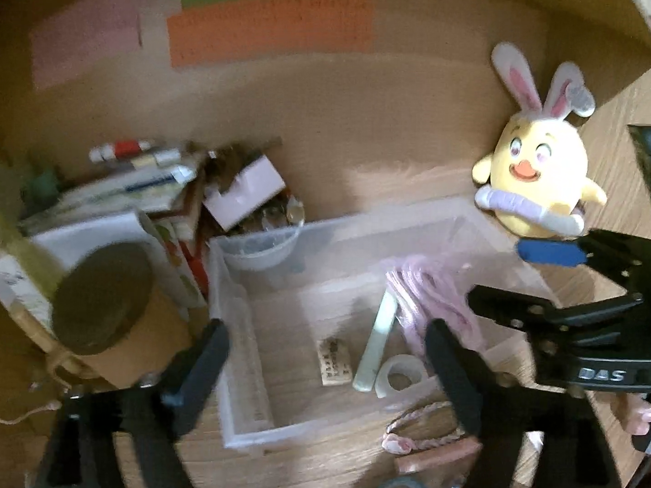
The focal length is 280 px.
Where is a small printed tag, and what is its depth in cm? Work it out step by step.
Position in the image: (335, 361)
Edges: (319, 363), (350, 358)
Span in pixels = √((350 − 319)² + (363 − 358)²) = 31 px
Physical span ≈ 2.5 cm
Depth = focal length × physical span / span in pixels = 280 × 2.5 / 31 = 22.6 cm
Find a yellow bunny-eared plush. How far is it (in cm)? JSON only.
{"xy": [541, 176], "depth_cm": 27.0}
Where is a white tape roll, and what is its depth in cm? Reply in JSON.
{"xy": [399, 375], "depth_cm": 19.7}
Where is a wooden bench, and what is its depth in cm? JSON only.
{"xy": [291, 478], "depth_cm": 15.1}
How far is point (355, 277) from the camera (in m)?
0.295
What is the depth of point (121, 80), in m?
0.188
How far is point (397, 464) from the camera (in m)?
0.153
